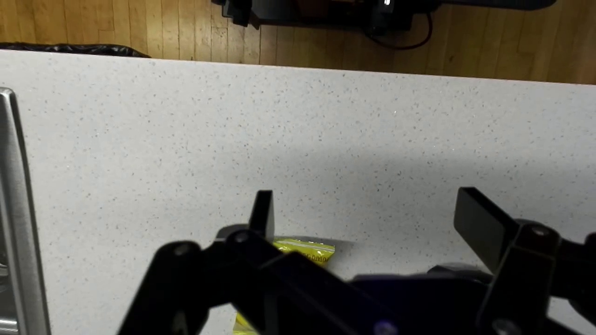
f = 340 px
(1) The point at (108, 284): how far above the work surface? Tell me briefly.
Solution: It's 0.000 m up.
